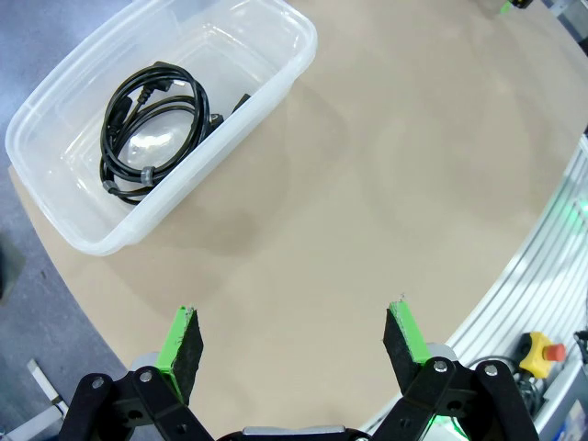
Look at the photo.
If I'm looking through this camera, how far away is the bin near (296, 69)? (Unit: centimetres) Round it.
31
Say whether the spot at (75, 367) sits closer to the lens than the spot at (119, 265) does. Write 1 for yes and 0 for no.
0
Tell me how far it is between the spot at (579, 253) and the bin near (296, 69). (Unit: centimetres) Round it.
82
